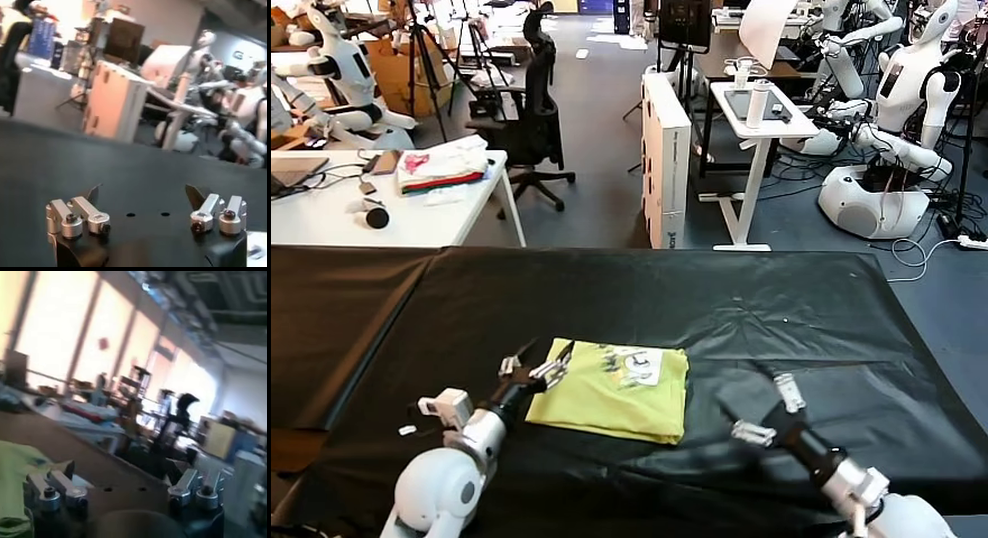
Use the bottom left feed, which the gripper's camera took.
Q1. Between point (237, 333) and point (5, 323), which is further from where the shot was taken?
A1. My answer is point (237, 333).

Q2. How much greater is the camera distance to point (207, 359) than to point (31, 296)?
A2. About 3.04 meters further away.

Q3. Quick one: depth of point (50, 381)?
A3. I'd estimate 3.62 meters.

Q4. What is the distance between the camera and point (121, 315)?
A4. Approximately 4.33 meters.

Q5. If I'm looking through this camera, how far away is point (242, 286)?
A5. I'd say 4.66 meters.

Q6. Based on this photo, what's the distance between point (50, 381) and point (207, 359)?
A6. 4.05 meters or so.

